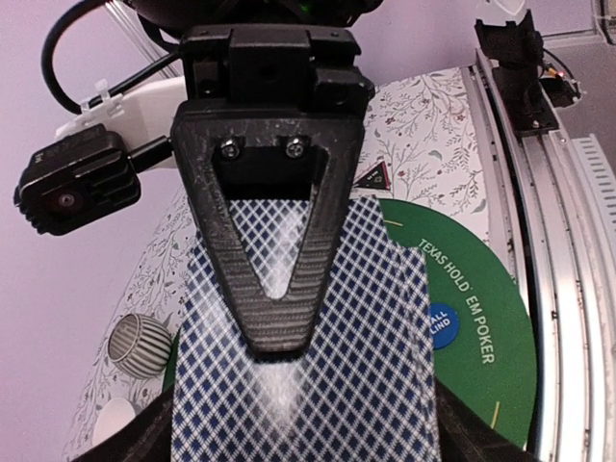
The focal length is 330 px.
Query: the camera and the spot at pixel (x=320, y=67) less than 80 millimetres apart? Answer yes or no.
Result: No.
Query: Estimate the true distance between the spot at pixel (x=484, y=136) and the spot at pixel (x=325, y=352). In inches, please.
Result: 18.4 inches
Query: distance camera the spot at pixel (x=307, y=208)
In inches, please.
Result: Maybe 3.9 inches.
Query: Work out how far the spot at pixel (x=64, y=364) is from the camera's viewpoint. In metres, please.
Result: I'd say 0.502 metres.
